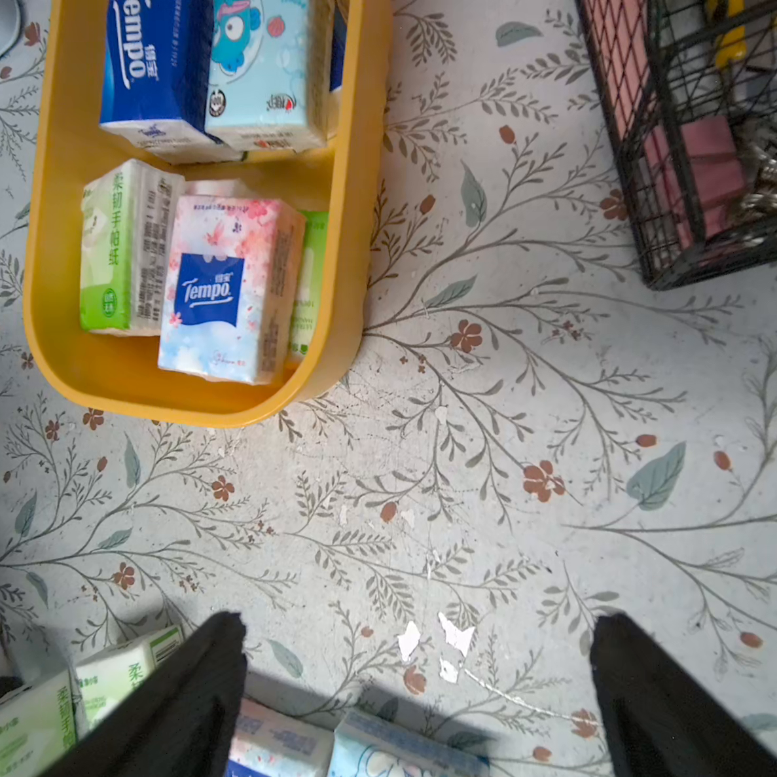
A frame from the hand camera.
Splitting the photo down the middle, which half would be safe to throw away if the green packet @ <130, 198> is needed, left or right?
A) right
B) left
A
Which of the green packet @ <130, 198> or the light blue cartoon-printed packet @ <383, 754> leaves more empty space between itself and the top of the image?
A) the light blue cartoon-printed packet
B) the green packet
A
Is less or more of the green packet @ <130, 198> found on the photo's right half than on its left half?
A) more
B) less
B
